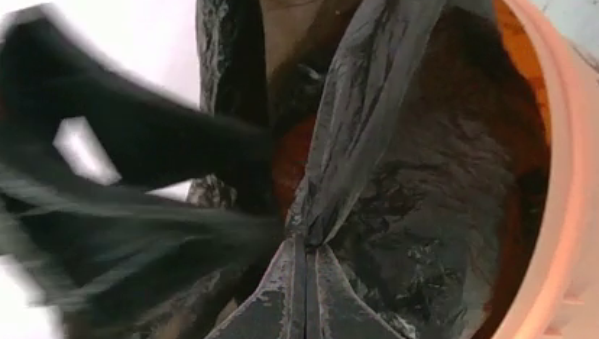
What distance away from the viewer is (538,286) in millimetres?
236

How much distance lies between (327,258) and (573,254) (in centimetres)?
14.8

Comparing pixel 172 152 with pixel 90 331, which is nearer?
pixel 90 331

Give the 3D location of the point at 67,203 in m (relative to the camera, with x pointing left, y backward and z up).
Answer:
(0.078, -0.212, -0.012)

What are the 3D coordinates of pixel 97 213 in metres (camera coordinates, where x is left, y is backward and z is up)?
(0.070, -0.218, -0.015)

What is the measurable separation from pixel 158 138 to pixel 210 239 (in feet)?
0.24

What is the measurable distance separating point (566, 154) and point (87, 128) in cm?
20.7

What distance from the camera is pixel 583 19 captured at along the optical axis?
1.703ft

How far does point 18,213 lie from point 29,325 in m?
0.74

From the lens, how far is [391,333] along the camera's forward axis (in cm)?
9.0

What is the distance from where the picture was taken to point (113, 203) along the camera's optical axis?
0.726 feet

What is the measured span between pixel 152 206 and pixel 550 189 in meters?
0.15

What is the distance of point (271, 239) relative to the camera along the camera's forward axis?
0.807 feet

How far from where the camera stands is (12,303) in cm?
84.9

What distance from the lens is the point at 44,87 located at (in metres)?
0.27

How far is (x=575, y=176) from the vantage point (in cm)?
23.7

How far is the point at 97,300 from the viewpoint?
23.8cm

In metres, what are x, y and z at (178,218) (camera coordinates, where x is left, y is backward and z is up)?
(0.045, -0.236, -0.018)

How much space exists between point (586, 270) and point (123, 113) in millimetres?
209
